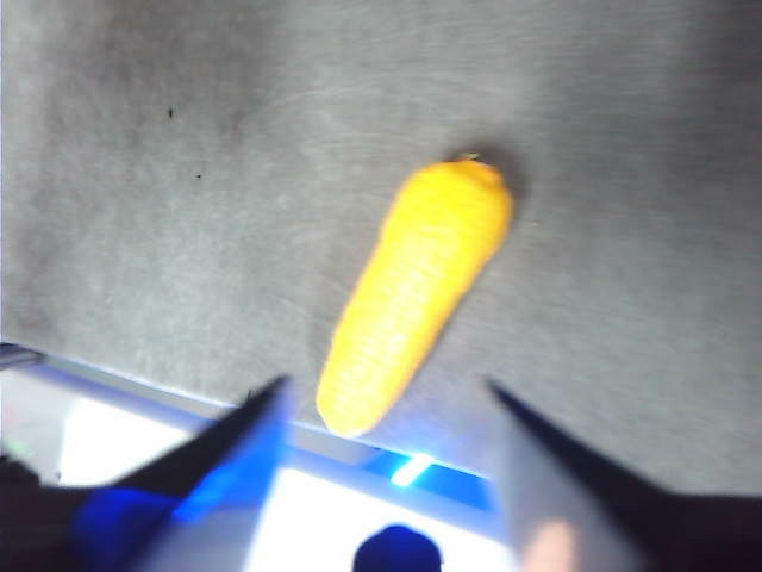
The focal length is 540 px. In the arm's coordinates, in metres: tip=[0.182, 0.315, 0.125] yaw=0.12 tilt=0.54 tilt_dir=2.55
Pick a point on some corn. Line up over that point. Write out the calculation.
Corn: pixel (418, 296)
Where the gripper would land: (389, 387)
Gap right in the image ~ -0.025 m, ignoring height (the point only appears right of the landing spot because of the viewpoint)
Gap up in the image ~ 0.019 m
Image right, in the arm's axes = (cos(yaw), sin(yaw)) = (cos(0.12), sin(0.12)) = (0.993, 0.120)
Image up, in the arm's axes = (-sin(yaw), cos(yaw)) = (-0.120, 0.993)
Move = gap right * image right + gap up * image up = -0.025 * (0.993, 0.120) + 0.019 * (-0.120, 0.993) = (-0.027, 0.016) m
Goal = tip + move = (0.182, 0.315) + (-0.027, 0.016) = (0.155, 0.331) m
Distance to move = sqrt((-0.027)**2 + 0.016**2) = 0.031 m
Lined up already (within 0.02 m)? 0.031 >= 0.02, so no
